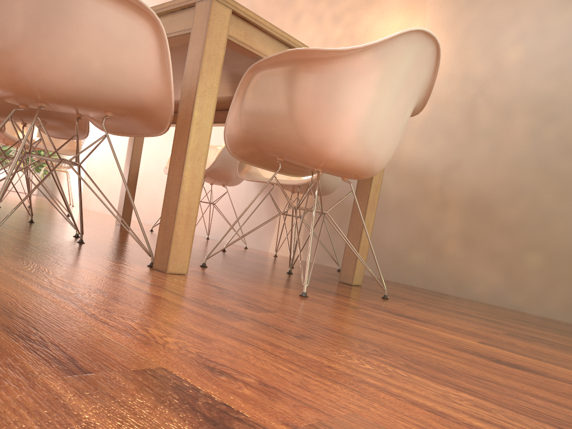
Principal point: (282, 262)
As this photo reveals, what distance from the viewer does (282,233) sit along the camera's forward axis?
3.47m

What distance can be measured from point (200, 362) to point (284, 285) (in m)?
1.04

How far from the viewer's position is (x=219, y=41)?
4.64 feet

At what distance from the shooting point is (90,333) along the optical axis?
680 millimetres

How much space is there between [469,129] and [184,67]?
59.5 inches

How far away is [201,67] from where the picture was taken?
4.55 feet

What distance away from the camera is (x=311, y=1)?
344cm

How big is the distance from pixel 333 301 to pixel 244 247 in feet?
7.20

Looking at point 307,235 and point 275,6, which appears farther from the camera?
point 275,6

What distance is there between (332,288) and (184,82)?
2.91 feet

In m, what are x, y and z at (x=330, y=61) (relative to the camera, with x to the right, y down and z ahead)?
(0.14, -0.60, 1.46)

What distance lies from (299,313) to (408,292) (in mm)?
1229

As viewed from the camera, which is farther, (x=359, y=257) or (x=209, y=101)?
(x=359, y=257)

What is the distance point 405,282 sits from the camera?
9.21ft

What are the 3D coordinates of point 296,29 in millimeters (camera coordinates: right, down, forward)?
(101, -1665, 3523)

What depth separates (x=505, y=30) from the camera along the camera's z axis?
2.53 meters

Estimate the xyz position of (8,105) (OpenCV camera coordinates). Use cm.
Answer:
(-101, -58, 182)

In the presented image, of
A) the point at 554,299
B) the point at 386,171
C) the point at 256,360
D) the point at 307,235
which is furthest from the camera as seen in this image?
the point at 307,235

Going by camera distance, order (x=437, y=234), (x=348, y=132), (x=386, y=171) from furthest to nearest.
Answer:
(x=386, y=171), (x=437, y=234), (x=348, y=132)

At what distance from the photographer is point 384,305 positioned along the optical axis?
5.33 feet

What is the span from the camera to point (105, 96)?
137cm

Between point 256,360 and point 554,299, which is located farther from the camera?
point 554,299

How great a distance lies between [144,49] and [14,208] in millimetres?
549
